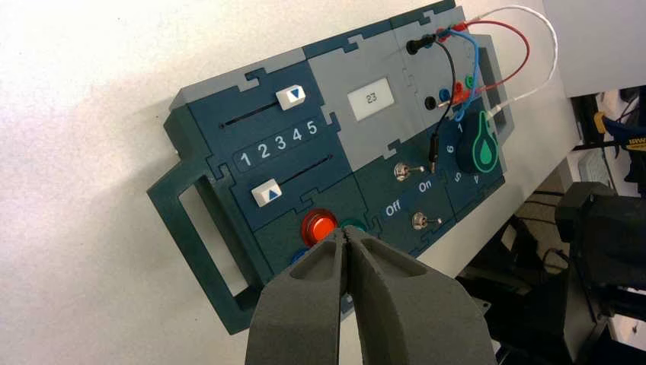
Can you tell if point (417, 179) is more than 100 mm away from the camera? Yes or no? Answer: Yes
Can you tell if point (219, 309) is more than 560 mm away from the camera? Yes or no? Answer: No
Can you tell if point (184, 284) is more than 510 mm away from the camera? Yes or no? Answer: No
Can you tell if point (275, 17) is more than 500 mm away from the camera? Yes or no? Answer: No
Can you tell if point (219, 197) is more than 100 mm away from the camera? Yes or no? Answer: Yes
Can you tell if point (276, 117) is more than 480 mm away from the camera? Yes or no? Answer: No
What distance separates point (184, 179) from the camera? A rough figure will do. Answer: Around 214 mm
